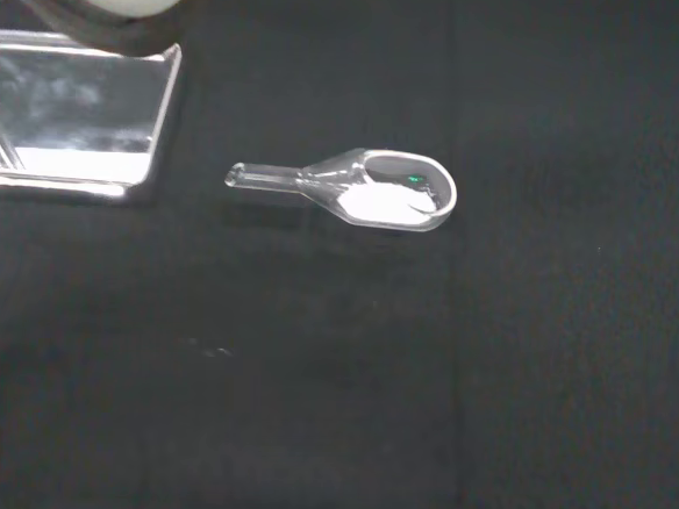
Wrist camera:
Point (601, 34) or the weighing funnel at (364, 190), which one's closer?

The weighing funnel at (364, 190), I think.

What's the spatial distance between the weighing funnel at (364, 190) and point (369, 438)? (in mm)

The distance is about 112 millimeters.

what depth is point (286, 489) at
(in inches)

Looks like 10.5 inches.

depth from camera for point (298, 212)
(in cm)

I'd say 33.6 centimeters.

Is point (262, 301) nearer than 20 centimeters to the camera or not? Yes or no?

no

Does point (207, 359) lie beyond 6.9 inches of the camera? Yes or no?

yes

